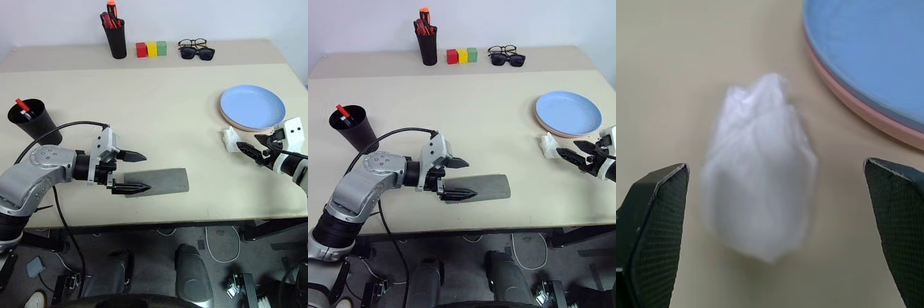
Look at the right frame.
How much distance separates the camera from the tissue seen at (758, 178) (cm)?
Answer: 13.4 cm
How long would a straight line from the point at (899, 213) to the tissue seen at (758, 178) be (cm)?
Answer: 6.4 cm
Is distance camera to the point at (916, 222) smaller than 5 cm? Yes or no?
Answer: no
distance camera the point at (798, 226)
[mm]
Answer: 131 mm
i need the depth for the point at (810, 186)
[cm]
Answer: 13.9 cm
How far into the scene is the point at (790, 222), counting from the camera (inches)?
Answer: 5.1 in
